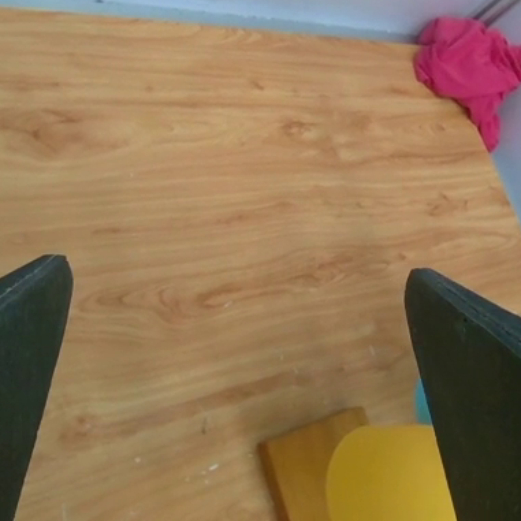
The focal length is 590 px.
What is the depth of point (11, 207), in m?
0.53
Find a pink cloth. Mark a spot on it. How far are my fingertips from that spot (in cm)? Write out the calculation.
Where the fingertips would meet: at (234, 272), depth ≈ 14.9 cm
Pink cloth: at (471, 66), depth ≈ 89.3 cm
Ahead = object depth − fingertip depth = 89.3 − 14.9 = 74.4 cm
Right of the fingertips ≈ 35.5 cm
Down from the fingertips ≈ -22.0 cm
Straight-line distance = √(ahead² + right² + down²) = √(74.4² + 35.5² + (-22.0)²) = 85.3 cm
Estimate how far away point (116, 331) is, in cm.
52.8
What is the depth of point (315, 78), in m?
0.80
